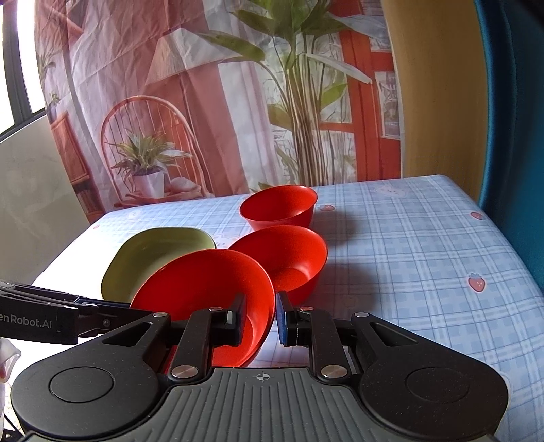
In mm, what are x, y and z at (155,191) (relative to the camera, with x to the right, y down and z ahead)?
(-344, -146, 778)

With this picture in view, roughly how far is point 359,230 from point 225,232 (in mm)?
227

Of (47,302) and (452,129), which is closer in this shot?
(47,302)

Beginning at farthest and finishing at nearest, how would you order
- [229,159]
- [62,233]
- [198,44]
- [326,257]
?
[62,233]
[229,159]
[198,44]
[326,257]

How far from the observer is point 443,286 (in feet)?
0.769

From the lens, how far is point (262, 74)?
1.631 feet

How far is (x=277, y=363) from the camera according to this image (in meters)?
0.222

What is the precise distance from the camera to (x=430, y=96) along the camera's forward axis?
1.317 feet

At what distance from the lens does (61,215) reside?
1.028 metres

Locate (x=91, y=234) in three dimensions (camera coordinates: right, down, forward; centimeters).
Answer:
(-47.3, -0.4, 60.0)

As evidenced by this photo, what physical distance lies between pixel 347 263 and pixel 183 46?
2.034 feet

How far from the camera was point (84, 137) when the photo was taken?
0.743m

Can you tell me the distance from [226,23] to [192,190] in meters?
0.492

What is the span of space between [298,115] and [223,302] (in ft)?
1.566

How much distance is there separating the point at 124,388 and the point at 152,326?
0.035 meters

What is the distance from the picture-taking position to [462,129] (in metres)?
0.416

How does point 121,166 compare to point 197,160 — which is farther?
point 121,166

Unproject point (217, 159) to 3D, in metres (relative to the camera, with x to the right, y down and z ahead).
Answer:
(-0.118, -0.209, 0.667)

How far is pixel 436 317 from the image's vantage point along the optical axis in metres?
0.207

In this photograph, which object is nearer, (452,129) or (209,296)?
(209,296)

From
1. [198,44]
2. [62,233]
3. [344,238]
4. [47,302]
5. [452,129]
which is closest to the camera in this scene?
[47,302]

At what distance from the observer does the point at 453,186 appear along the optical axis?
404mm

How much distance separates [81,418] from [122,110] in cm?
83.7
